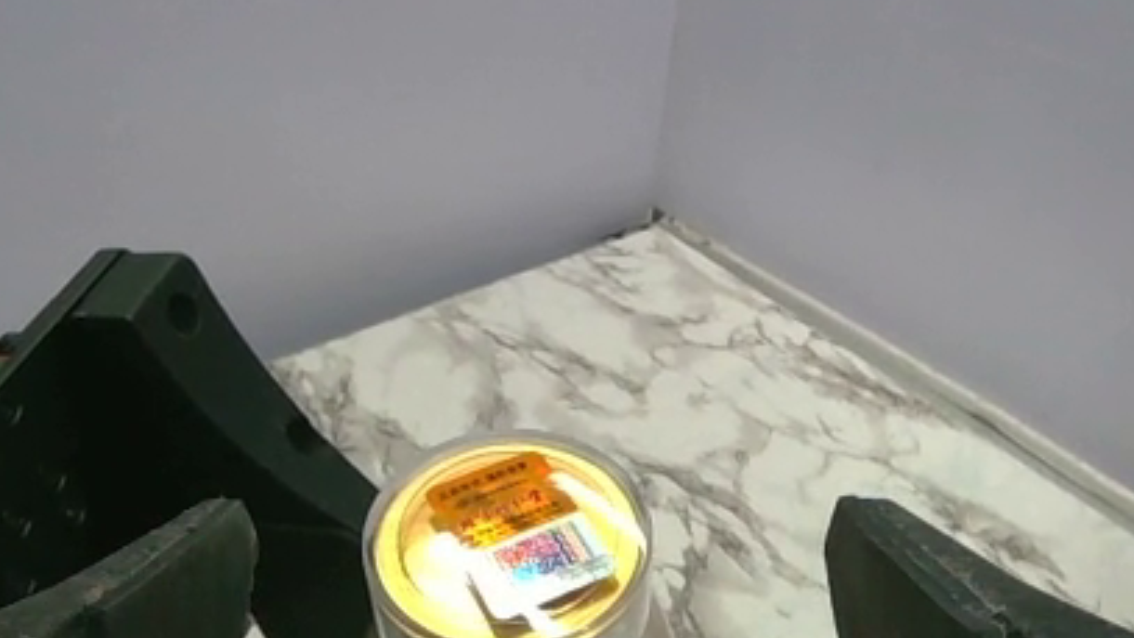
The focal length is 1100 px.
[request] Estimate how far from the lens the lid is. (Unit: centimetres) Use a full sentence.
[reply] The distance between the lens and the lid is 14.6 centimetres.
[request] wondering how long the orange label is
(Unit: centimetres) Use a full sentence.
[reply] The longest visible dimension of the orange label is 1.7 centimetres.
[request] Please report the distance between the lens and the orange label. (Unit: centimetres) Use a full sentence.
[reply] In this image, the depth of the orange label is roughly 15.3 centimetres.
